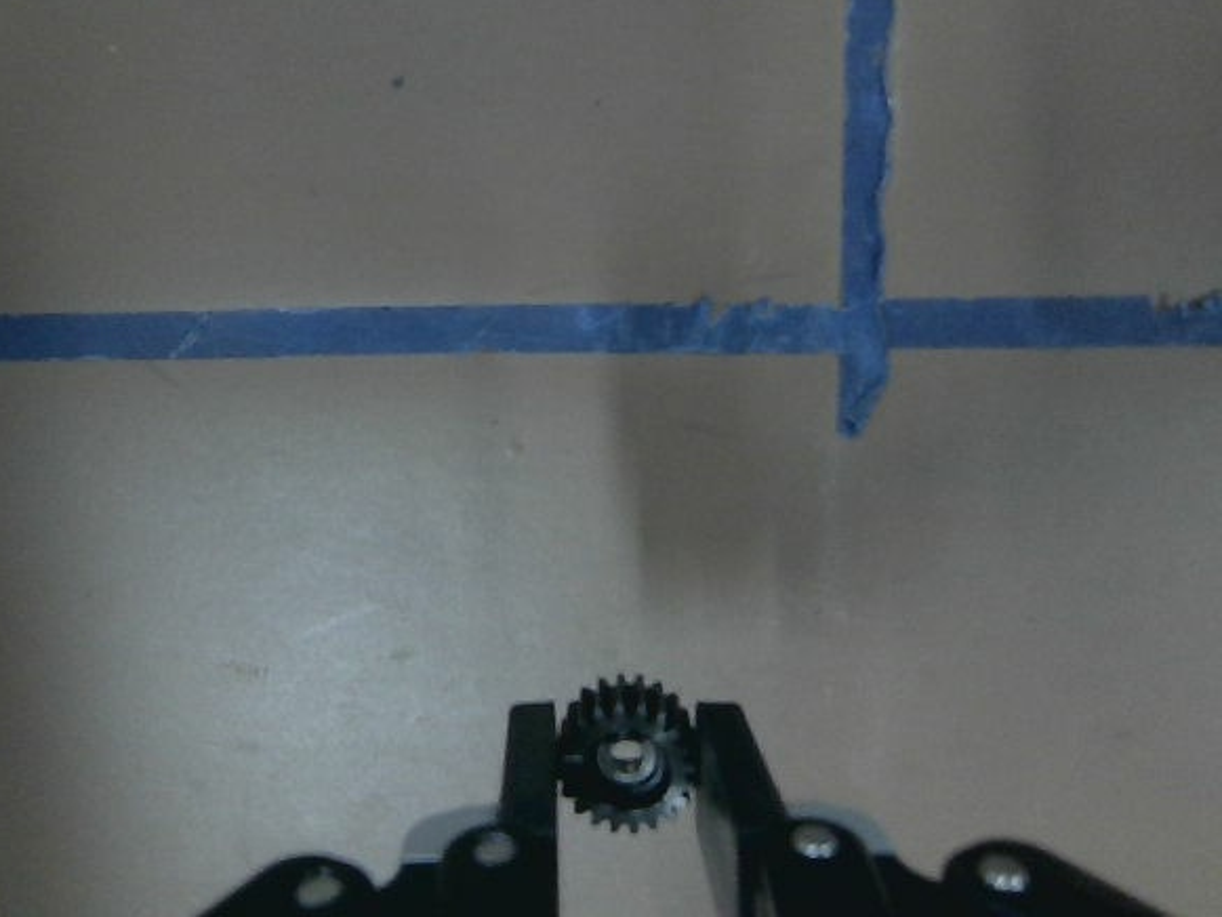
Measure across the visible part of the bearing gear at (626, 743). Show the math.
Real size ≈ 2.2 cm
Endpoints: (626, 680), (626, 825)
Apparent size = 825 - 680 = 145 px
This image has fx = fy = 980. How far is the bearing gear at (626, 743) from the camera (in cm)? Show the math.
Distance from the camera = focal length × real size / apparent size = 980 × 2.2 / 145 = 14.9 cm
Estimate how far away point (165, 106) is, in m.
0.203
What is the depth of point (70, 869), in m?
0.222
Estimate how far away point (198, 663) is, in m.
0.214
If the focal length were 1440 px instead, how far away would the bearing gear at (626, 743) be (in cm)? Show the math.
Distance from the camera = focal length × real size / apparent size = 1440 × 2.2 / 145 = 21.8 cm
